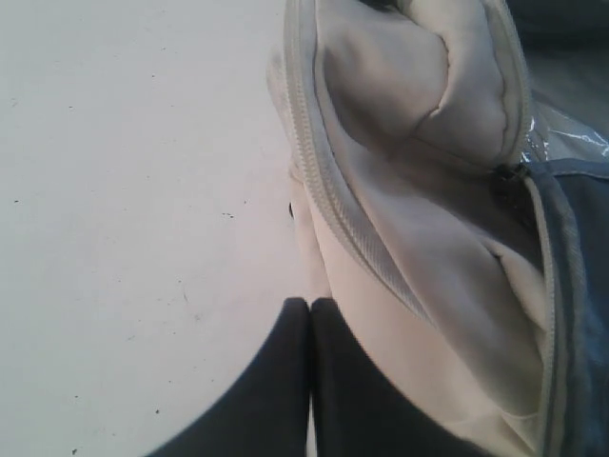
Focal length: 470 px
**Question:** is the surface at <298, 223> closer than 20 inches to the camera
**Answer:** Yes

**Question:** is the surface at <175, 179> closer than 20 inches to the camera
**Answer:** Yes

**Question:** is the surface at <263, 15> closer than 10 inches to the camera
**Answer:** No

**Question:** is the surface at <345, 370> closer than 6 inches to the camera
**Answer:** Yes

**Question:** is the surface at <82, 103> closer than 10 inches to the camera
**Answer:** No

